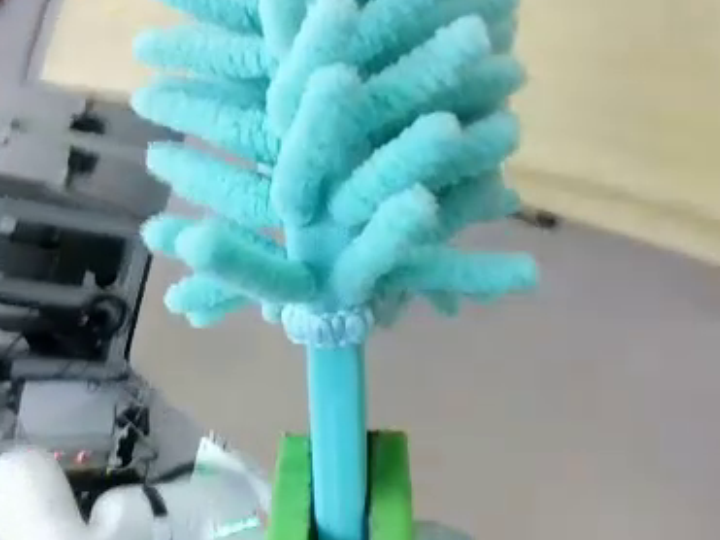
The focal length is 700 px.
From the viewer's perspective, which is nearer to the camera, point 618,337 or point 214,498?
point 618,337

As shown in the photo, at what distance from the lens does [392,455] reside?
0.128 metres

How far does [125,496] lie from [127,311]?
1.576 meters

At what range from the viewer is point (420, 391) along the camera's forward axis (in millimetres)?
726

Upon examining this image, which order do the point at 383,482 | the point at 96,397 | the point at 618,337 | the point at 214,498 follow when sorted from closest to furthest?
1. the point at 383,482
2. the point at 618,337
3. the point at 214,498
4. the point at 96,397

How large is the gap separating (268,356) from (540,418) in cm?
37.9

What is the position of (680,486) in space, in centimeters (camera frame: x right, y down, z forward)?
(27.7, 18.0, 53.7)

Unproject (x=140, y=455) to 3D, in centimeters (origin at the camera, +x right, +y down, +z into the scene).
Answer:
(-83.7, 70.6, 252.1)

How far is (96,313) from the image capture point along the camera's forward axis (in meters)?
2.343

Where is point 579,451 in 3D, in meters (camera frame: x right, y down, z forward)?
(0.201, 0.163, 0.602)

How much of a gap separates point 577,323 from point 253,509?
639mm

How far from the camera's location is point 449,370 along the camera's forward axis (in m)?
0.706

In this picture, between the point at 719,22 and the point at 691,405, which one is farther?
the point at 691,405

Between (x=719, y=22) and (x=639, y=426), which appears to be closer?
(x=719, y=22)

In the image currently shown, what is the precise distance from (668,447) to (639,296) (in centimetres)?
13.4

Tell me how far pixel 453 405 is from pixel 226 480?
1.658 ft

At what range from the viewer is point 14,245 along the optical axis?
225.4 cm

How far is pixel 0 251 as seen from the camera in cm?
222.1

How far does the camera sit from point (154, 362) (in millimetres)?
1047

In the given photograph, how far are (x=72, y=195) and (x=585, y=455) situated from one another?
2567mm

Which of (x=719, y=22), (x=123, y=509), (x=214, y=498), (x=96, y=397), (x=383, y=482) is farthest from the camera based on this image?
(x=96, y=397)

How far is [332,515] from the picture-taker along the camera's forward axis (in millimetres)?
117

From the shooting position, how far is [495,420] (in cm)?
66.4
